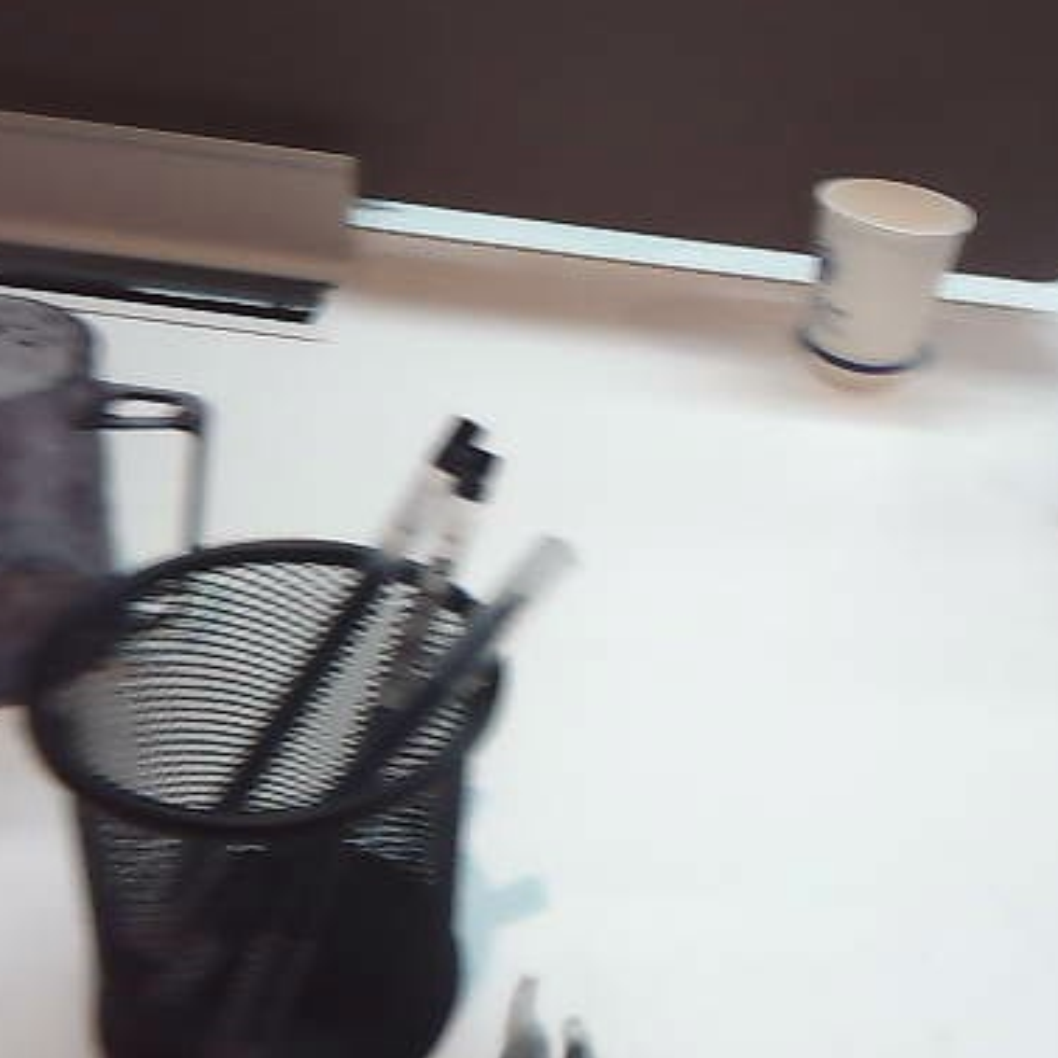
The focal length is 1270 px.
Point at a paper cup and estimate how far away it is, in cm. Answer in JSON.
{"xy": [885, 236], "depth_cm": 57.9}
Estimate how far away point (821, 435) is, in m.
0.58
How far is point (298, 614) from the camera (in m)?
0.29
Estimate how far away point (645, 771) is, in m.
0.38
